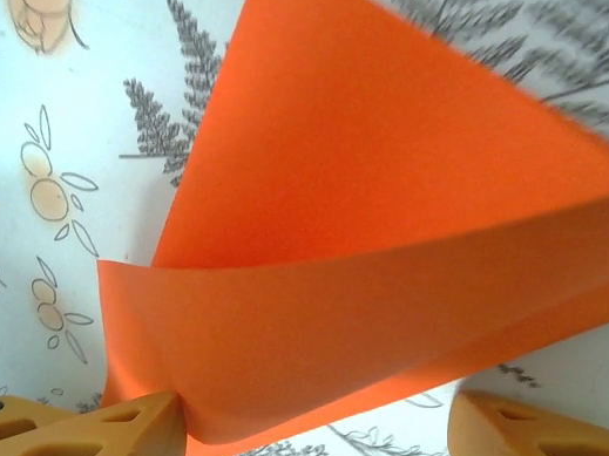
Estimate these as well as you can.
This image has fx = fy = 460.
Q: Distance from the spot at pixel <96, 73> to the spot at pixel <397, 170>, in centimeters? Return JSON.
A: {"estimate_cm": 6.7}
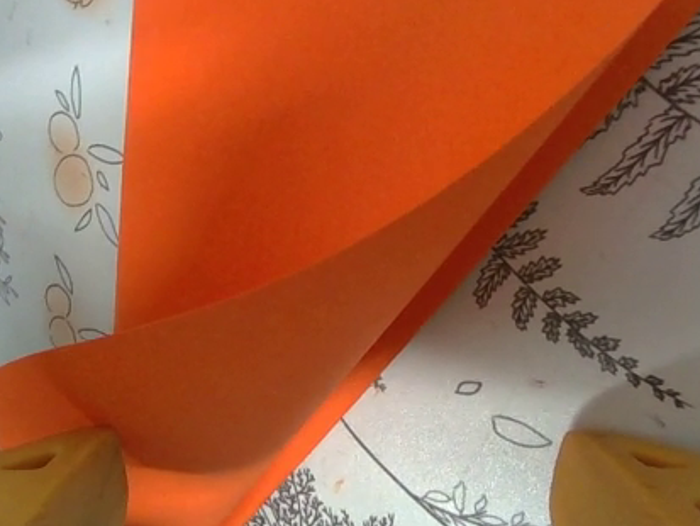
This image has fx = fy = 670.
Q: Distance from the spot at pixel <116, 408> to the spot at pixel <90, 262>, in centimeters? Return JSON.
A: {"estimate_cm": 5.5}
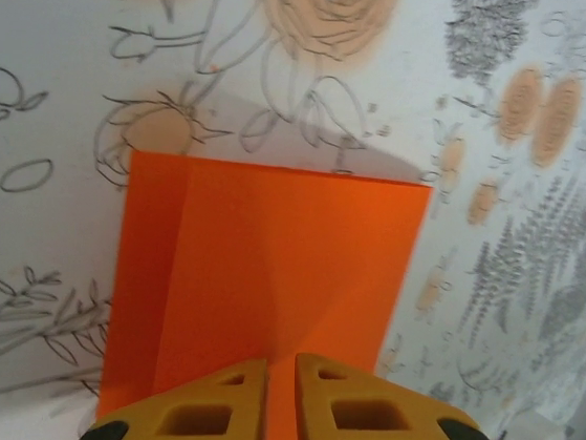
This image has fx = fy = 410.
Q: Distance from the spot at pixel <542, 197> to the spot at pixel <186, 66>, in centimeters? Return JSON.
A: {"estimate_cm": 19.9}
